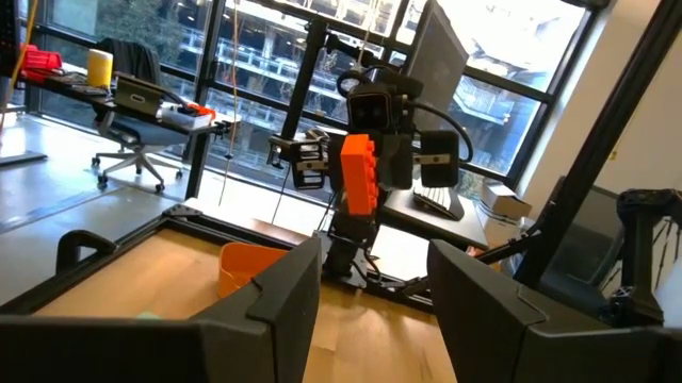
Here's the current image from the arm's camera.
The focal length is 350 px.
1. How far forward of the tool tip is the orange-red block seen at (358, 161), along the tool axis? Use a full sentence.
The remaining forward travel before the fingers are even with the orange-red block seen at (358, 161) is 185 mm.
